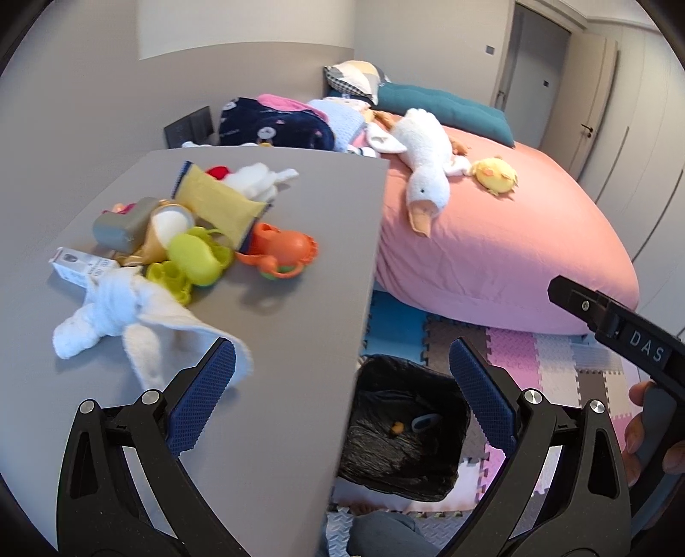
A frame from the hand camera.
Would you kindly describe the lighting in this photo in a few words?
Bright, even indoor lighting

So which is further, the orange toy @ (x=281, y=251) or the knotted white cloth @ (x=123, y=308)?
the orange toy

Depth of the black-lined bin @ (x=428, y=471) from the viewer? A rough figure will do.
Roughly 58 centimetres from the viewpoint.

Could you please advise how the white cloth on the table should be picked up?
Pinch a raised fold and lift gently

Could you estimate how far the yellow packet @ (x=214, y=203) is from the camera? A rough figure will do.
Roughly 21 centimetres.

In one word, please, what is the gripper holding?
Nothing

